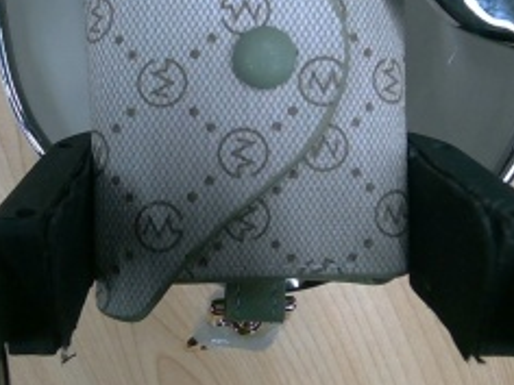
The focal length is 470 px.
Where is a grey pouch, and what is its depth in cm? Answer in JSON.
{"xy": [238, 68], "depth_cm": 7.1}
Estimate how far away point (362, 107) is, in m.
0.074
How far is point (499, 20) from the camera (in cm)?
7.6
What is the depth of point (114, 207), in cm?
7.5
